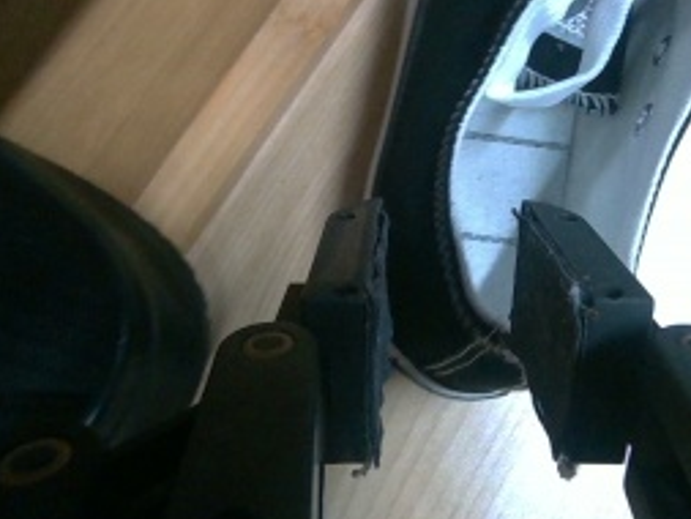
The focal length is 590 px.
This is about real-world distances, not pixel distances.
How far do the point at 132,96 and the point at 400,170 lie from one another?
104mm

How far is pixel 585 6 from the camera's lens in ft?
0.483

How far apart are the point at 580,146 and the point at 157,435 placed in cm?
14.1

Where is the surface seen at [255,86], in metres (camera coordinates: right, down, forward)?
(-0.029, -0.057, 0.196)

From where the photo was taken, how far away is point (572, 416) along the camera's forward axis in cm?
7.8

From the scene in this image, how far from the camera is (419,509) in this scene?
0.596 feet

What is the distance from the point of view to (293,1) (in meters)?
0.198

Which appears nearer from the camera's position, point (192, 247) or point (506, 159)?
point (506, 159)

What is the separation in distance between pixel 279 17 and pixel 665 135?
0.127 m

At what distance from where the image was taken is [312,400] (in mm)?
65

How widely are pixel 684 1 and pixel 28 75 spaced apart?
0.679 feet

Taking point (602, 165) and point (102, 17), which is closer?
point (602, 165)

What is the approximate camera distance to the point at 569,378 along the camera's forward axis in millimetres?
77

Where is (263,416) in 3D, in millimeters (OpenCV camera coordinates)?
(-8, 16, 63)

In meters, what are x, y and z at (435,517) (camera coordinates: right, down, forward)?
(0.028, 0.078, 0.181)

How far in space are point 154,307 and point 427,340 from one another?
6.8 centimetres

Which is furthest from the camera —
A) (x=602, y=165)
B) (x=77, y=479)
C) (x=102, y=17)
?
(x=102, y=17)

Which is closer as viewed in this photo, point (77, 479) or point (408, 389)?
point (77, 479)

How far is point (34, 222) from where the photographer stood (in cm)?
13.5

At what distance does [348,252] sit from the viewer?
90 mm

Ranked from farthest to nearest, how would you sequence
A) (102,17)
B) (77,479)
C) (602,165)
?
1. (102,17)
2. (602,165)
3. (77,479)

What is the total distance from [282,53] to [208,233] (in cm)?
6.4

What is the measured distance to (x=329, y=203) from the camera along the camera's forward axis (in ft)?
0.641
